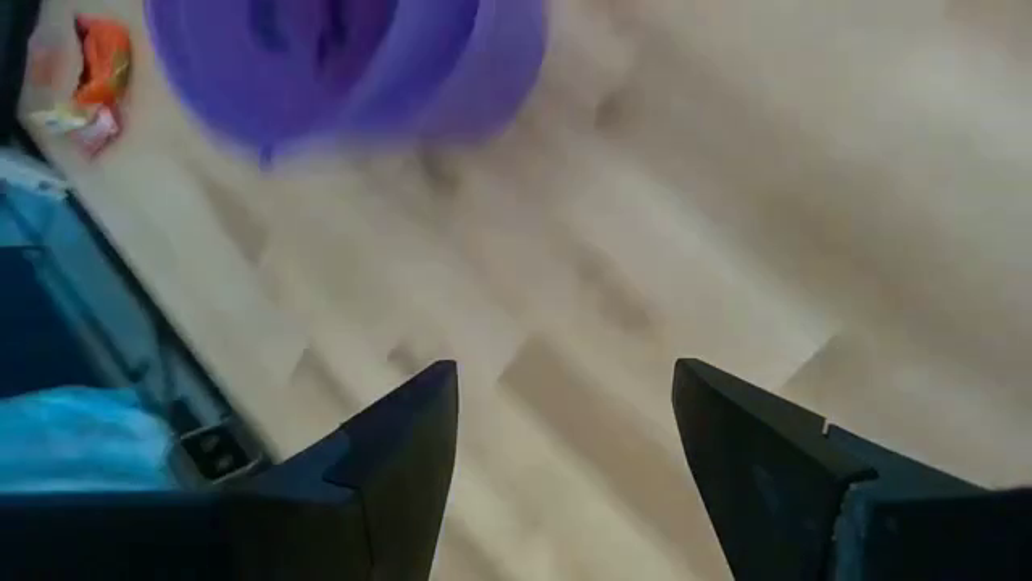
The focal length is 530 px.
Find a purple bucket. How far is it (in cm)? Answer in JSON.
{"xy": [295, 71], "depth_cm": 26.0}
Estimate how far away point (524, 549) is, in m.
0.296
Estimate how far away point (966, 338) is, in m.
0.195
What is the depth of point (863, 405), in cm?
21.2
